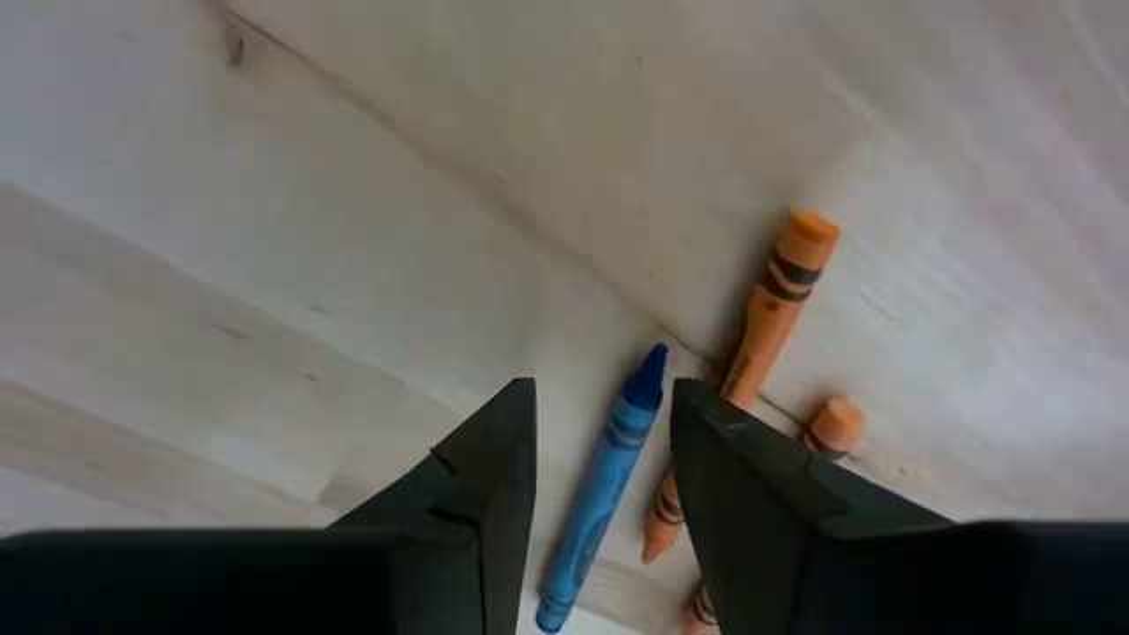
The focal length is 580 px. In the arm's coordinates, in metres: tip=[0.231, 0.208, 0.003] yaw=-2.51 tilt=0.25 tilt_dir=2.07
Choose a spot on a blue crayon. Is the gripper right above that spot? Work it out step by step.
Blue crayon: at (641, 395)
Spot straight below the gripper: (615, 395)
Error right in the image ≈ 0.006 m
Error up in the image ≈ 0.001 m
Image right, in the arm's axes = (cos(yaw), sin(yaw)) = (cos(-2.51), sin(-2.51)) = (-0.807, -0.590)
Image up, in the arm's axes = (-sin(yaw), cos(yaw)) = (0.590, -0.807)
Move = error right × image right + error up × image up = 0.006 × (-0.807, -0.590) + 0.001 × (0.590, -0.807) = (-0.004, -0.004) m
Goal = tip + move = (0.231, 0.208) + (-0.004, -0.004) = (0.227, 0.204) m
Distance to move = √((-0.004)² + (-0.004)²) = 0.006 m
Lined up (within 0.02 m)? 0.006 < 0.02, so yes
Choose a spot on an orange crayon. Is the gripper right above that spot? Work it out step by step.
Orange crayon: at (805, 244)
Spot straight below the gripper: (615, 395)
Error right in the image ≈ 0.030 m
Error up in the image ≈ 0.034 m
Image right, in the arm's axes = (cos(yaw), sin(yaw)) = (cos(-2.51), sin(-2.51)) = (-0.807, -0.590)
Image up, in the arm's axes = (-sin(yaw), cos(yaw)) = (0.590, -0.807)
Move = error right × image right + error up × image up = 0.030 × (-0.807, -0.590) + 0.034 × (0.590, -0.807) = (-0.004, -0.045) m
Goal = tip + move = (0.231, 0.208) + (-0.004, -0.045) = (0.227, 0.163) m
Distance to move = √((-0.004)² + (-0.045)²) = 0.045 m
Lined up (within 0.02 m)? 0.045 ≥ 0.02, so no
